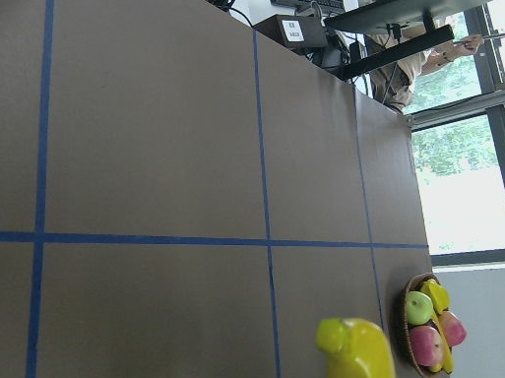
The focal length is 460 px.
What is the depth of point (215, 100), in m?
0.725
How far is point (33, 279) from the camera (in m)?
0.449
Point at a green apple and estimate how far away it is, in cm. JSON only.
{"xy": [418, 307], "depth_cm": 106.0}
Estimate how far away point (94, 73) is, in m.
0.557
